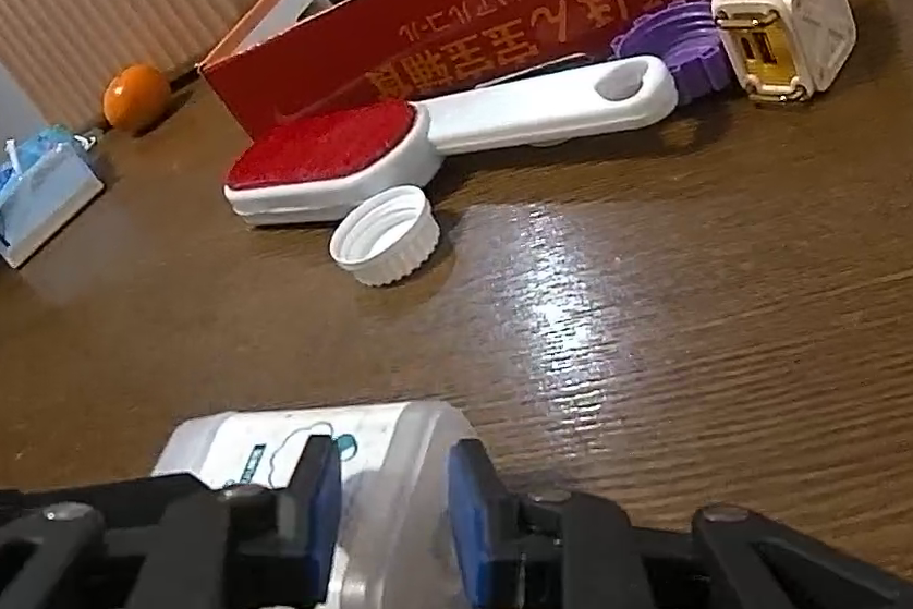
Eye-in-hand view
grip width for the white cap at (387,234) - 39 millimetres.
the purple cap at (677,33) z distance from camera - 289 millimetres.
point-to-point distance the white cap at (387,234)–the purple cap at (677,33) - 136 millimetres.
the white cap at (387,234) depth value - 305 millimetres.
